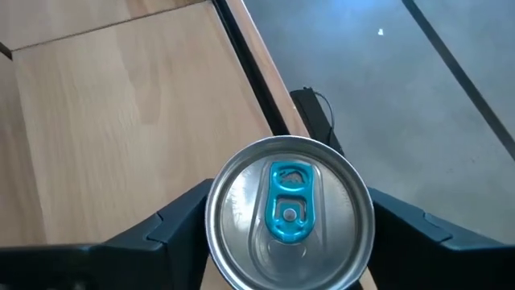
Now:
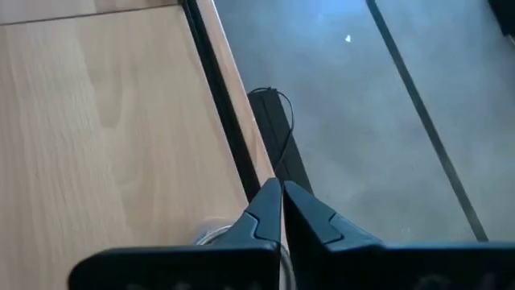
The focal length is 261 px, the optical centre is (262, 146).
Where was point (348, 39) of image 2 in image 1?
[381, 33]
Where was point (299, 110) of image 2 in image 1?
[338, 112]
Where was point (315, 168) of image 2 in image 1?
[361, 171]
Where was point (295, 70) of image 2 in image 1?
[329, 72]
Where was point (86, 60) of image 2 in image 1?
[125, 62]
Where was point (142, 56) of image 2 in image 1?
[177, 53]
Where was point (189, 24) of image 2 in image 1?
[219, 17]
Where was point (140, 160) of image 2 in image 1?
[181, 154]
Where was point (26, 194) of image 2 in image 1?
[77, 193]
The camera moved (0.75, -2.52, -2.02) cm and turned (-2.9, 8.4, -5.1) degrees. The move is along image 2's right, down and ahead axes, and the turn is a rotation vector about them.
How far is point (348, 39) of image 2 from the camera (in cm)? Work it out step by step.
Same point in image 1: (381, 33)
Lens distortion: small
Corrected for the turn = (381, 33) rotated by (2.9, -8.4, 5.1) degrees = (349, 33)
Shift in y = 33 - 39 = -6 px, too small to triangulate
Depth by eye: about 153.1 cm
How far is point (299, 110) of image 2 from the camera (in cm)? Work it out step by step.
Same point in image 1: (338, 112)
Lens distortion: small
Corrected for the turn = (338, 112) rotated by (2.9, -8.4, 5.1) degrees = (302, 105)
Shift in y = 105 - 110 = -5 px, too small to triangulate
Depth by eye: about 133.9 cm
